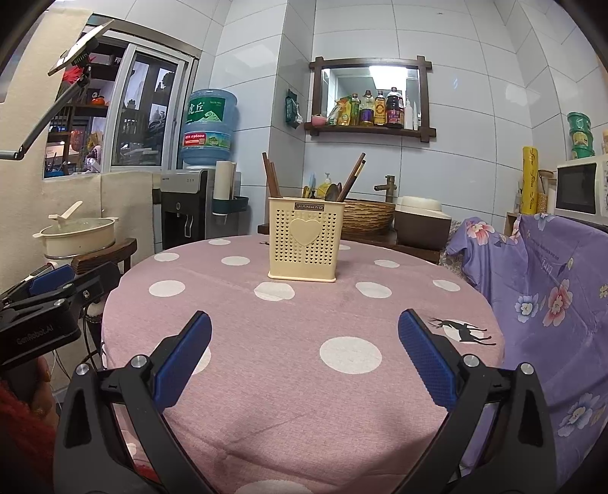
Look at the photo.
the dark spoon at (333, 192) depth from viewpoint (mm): 448
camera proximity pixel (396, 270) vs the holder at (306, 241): holder at (306, 241)
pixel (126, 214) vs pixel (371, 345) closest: pixel (371, 345)
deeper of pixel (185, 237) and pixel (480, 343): pixel (185, 237)
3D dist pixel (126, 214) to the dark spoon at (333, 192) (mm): 982
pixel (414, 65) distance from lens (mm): 957
